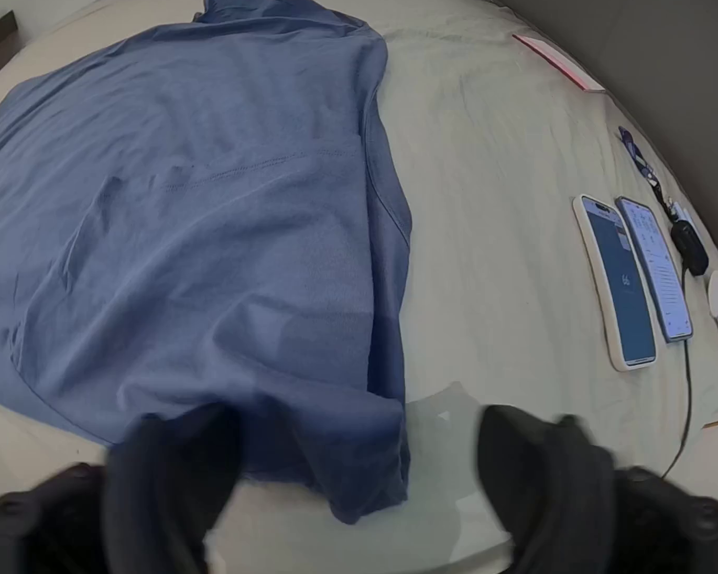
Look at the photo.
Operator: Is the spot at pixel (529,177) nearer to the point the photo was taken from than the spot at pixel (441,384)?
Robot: No
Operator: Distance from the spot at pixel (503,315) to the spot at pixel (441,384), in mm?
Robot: About 56mm
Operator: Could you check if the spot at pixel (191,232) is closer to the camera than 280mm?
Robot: Yes
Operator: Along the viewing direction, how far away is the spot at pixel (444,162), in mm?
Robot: About 201mm
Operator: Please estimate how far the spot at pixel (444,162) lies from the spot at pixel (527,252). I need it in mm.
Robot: About 88mm
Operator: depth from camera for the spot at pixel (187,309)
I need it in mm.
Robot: About 176mm
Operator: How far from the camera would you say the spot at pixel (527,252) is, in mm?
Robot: About 178mm
